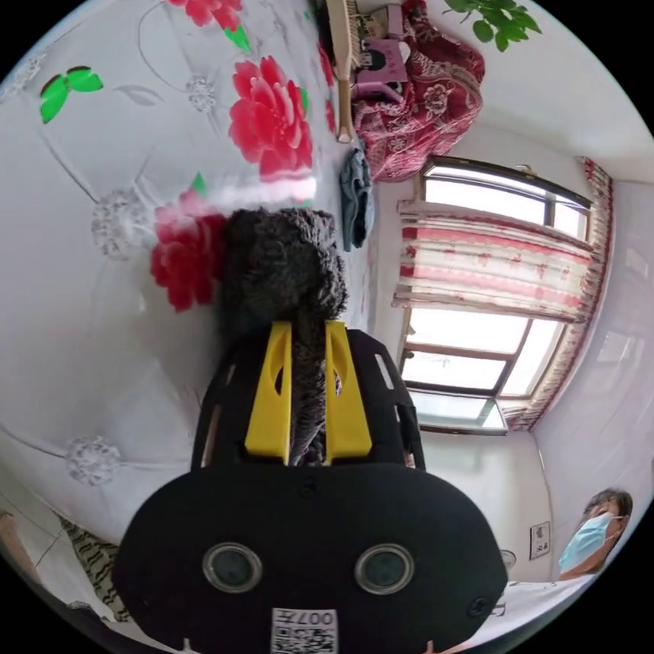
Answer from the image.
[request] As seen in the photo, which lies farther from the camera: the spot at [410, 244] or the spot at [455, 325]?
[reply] the spot at [455, 325]
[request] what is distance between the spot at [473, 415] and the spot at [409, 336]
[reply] 1.41 m
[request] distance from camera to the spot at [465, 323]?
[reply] 1.79 m
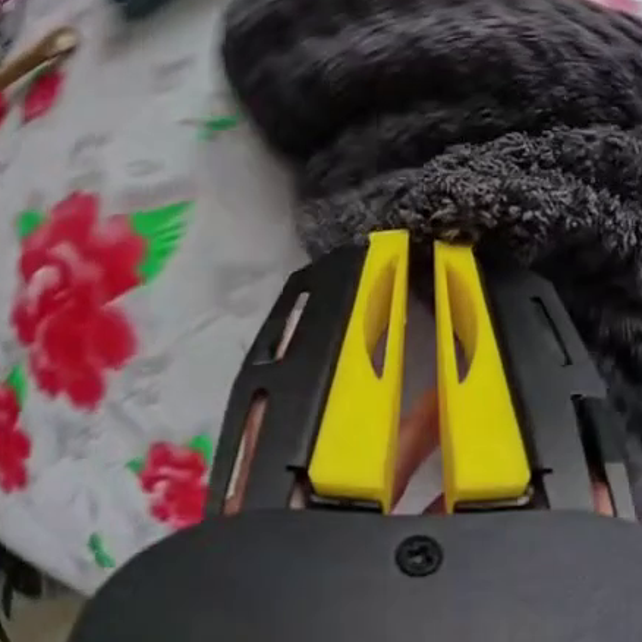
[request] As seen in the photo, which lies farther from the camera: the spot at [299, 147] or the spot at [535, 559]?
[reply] the spot at [299, 147]
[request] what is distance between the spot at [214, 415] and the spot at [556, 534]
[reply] 0.14 m
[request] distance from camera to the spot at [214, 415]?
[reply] 0.16 m
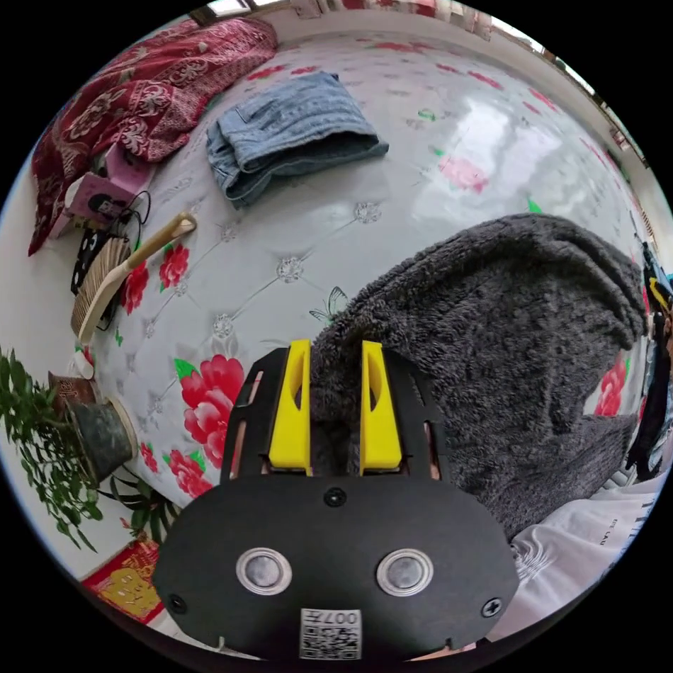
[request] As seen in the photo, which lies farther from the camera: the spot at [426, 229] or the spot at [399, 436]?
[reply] the spot at [426, 229]
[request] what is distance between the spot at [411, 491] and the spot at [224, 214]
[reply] 0.31 m
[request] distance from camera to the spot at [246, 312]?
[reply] 0.21 m
